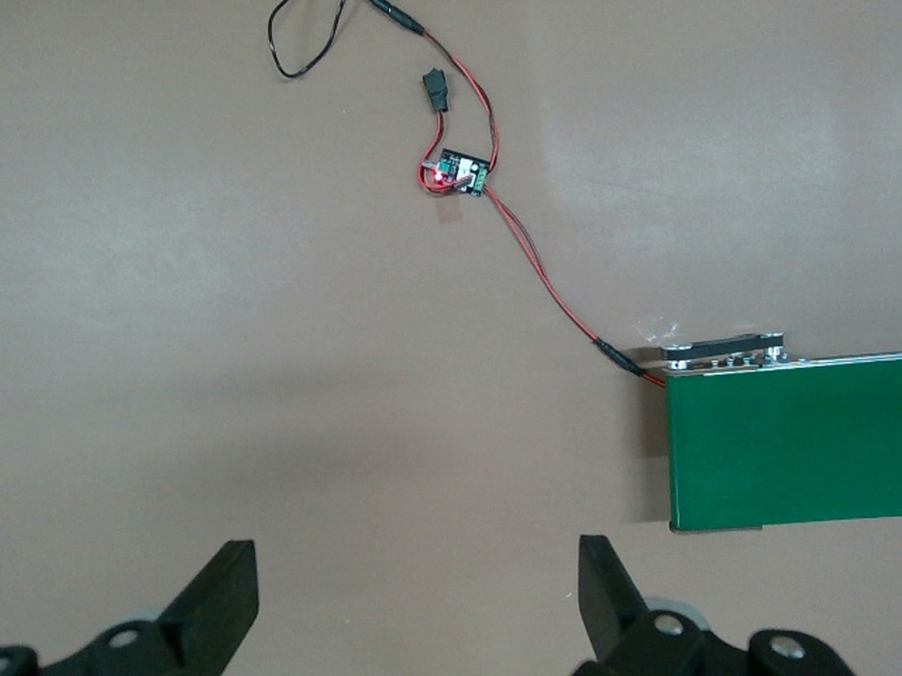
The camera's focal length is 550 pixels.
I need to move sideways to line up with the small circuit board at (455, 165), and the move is 1.0 centimetres right.
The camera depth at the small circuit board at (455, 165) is 54.0 centimetres.
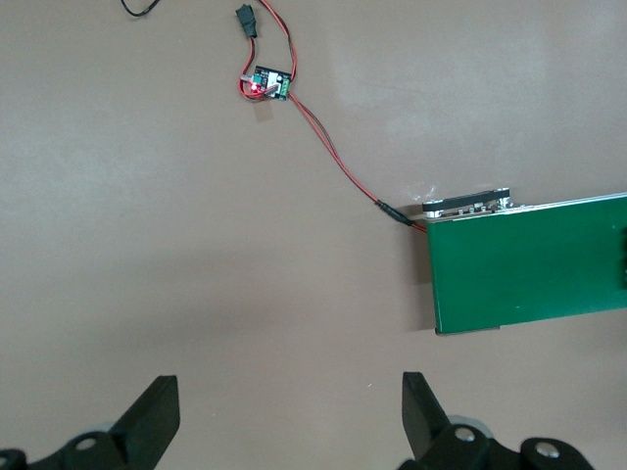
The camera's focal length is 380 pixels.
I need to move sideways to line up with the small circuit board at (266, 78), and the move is 5.7 centimetres left.
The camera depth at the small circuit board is 50.7 centimetres.
